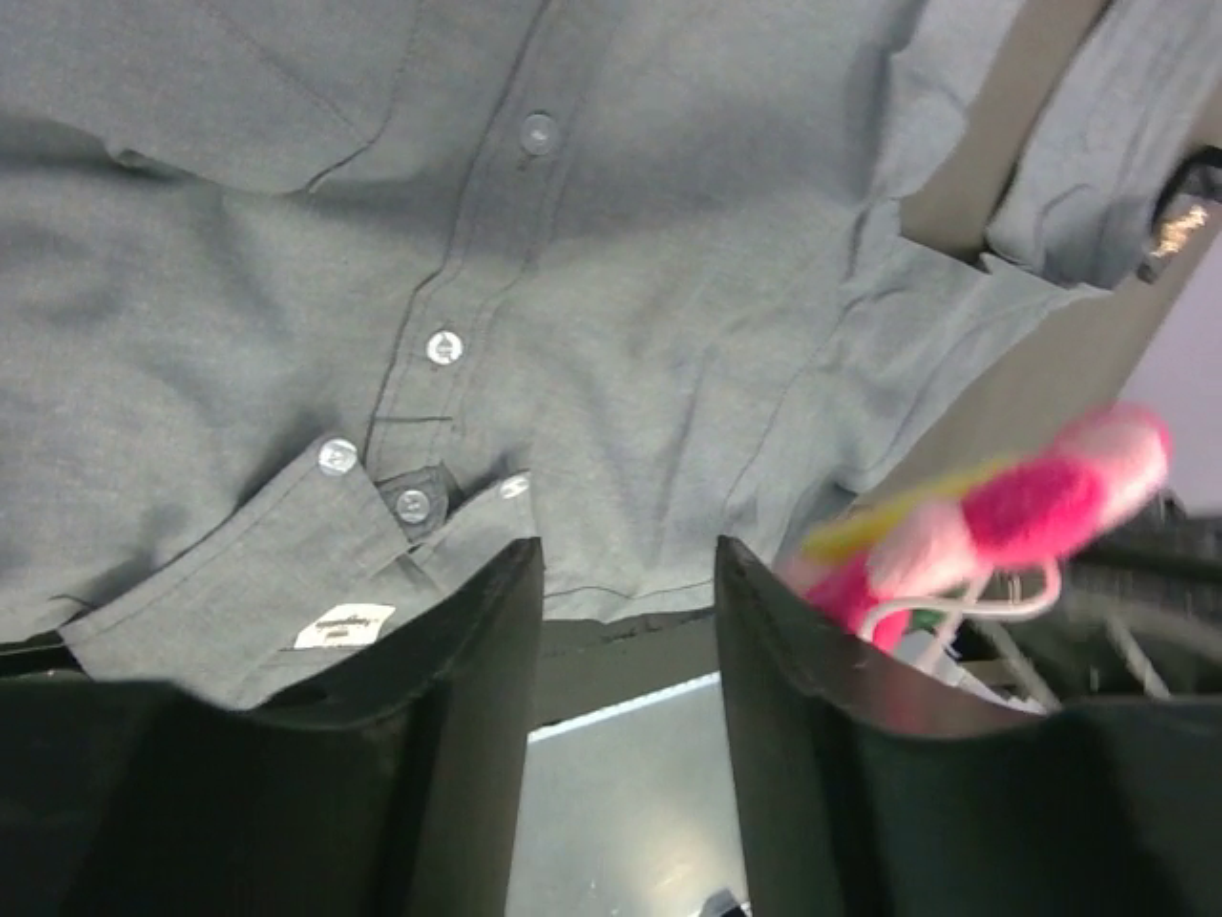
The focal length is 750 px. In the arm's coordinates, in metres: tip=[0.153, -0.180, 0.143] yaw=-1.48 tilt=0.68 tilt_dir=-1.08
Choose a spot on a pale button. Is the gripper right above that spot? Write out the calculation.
Pale button: pixel (443, 348)
Where the gripper would land: (384, 328)
Error right in the image ≈ 0.018 m
Error up in the image ≈ -0.013 m
Image right, in the arm's axes = (cos(yaw), sin(yaw)) = (cos(-1.48), sin(-1.48)) = (0.091, -0.996)
Image up, in the arm's axes = (-sin(yaw), cos(yaw)) = (0.996, 0.091)
Move = error right × image right + error up × image up = 0.018 × (0.091, -0.996) + (-0.013) × (0.996, 0.091) = (-0.011, -0.019) m
Goal = tip + move = (0.153, -0.180) + (-0.011, -0.019) = (0.142, -0.199) m
Length of the move = √((-0.011)² + (-0.019)²) = 0.022 m
Lined up (within 0.02 m)? 0.022 ≥ 0.02, so no
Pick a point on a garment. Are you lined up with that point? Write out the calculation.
Garment: pixel (566, 256)
Where the gripper would land: (384, 328)
Error right in the image ≈ 0.059 m
Error up in the image ≈ 0.015 m
Image right, in the arm's axes = (cos(yaw), sin(yaw)) = (cos(-1.48), sin(-1.48)) = (0.091, -0.996)
Image up, in the arm's axes = (-sin(yaw), cos(yaw)) = (0.996, 0.091)
Move = error right × image right + error up × image up = 0.059 × (0.091, -0.996) + 0.015 × (0.996, 0.091) = (0.020, -0.057) m
Goal = tip + move = (0.153, -0.180) + (0.020, -0.057) = (0.173, -0.237) m
Length of the move = √(0.020² + (-0.057)²) = 0.060 m
Lined up (within 0.02 m)? 0.060 ≥ 0.02, so no
